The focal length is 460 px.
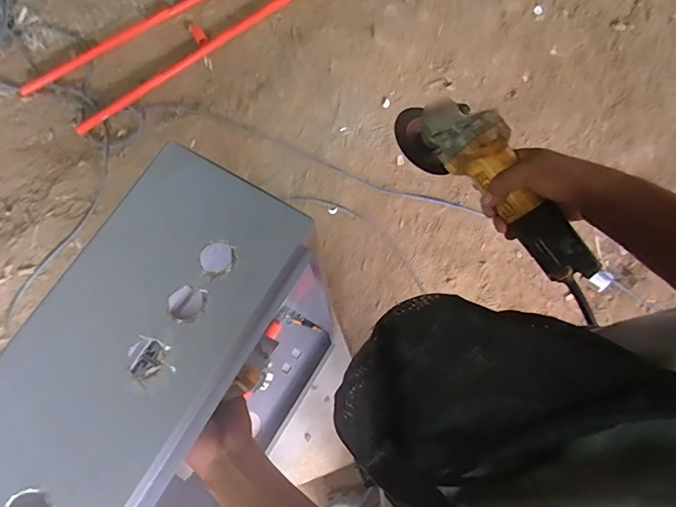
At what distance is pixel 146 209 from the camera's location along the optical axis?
495 mm

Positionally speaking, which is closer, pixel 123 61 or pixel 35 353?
pixel 35 353

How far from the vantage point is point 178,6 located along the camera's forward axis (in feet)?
6.03

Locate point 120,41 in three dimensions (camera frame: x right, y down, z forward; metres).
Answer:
(-0.850, -0.828, 1.805)

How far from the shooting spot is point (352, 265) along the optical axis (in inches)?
61.24

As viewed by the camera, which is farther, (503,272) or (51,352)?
(503,272)

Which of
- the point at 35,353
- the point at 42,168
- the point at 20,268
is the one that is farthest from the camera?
the point at 42,168

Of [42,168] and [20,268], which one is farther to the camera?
[42,168]

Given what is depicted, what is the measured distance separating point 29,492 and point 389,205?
1.28 m

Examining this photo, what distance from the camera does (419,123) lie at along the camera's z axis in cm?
60.1

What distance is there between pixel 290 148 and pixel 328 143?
153 millimetres

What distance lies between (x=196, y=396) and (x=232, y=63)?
1542mm

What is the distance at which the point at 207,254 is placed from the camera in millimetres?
501

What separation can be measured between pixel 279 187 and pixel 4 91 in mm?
1110

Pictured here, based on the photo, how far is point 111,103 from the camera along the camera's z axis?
1716mm

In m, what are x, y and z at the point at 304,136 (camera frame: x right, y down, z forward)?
(-0.125, -0.434, 1.711)

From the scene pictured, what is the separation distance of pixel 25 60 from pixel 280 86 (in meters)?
1.00

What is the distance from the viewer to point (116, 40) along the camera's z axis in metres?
1.80

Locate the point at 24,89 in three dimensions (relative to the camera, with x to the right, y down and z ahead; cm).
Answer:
(-116.4, -60.8, 171.5)

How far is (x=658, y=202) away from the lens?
47.7 cm

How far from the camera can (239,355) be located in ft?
1.61

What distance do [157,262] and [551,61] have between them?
69.24 inches

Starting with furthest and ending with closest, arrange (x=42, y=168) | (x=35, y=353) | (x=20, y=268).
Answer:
(x=42, y=168) > (x=20, y=268) > (x=35, y=353)
